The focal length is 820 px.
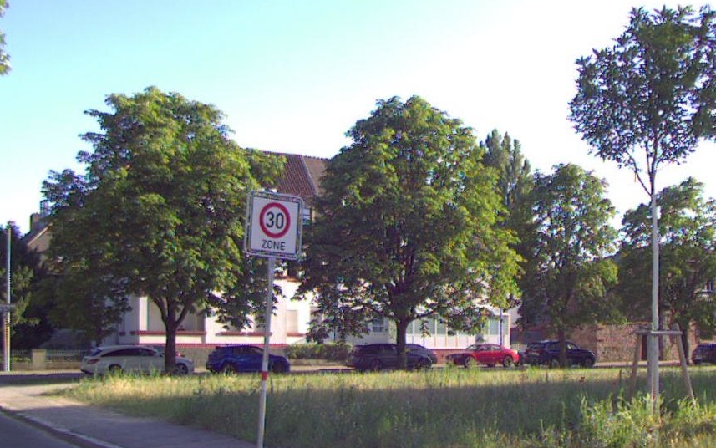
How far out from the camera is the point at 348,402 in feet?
43.3

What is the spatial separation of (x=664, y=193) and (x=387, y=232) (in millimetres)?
17402

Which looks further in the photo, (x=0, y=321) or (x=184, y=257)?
(x=0, y=321)

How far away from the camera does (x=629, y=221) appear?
48345 mm

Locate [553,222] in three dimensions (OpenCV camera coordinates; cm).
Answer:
(1010, -1, 4268)

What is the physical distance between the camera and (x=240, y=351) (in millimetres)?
37977

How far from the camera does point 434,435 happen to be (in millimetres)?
9947

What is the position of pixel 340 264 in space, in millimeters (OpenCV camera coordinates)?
(-732, 1691, 35147)

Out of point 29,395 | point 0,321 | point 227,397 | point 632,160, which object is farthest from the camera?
point 0,321

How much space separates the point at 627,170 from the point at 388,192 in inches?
989

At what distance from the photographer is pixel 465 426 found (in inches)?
388

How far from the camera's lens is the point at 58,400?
18.4 m

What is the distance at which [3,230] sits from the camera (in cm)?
4723

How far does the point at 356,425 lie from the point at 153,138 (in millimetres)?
22316

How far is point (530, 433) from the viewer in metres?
10.1

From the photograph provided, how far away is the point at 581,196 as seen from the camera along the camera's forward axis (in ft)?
140

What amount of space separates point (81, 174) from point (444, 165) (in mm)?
16240

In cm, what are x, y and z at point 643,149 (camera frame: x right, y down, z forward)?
(400, -99, 1164)

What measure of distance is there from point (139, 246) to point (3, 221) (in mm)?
18210

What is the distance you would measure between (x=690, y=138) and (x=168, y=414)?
31.7ft

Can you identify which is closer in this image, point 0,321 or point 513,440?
point 513,440

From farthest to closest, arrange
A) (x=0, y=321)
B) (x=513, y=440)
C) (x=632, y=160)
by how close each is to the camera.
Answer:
(x=0, y=321) > (x=632, y=160) > (x=513, y=440)

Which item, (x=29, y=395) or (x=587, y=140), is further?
(x=29, y=395)
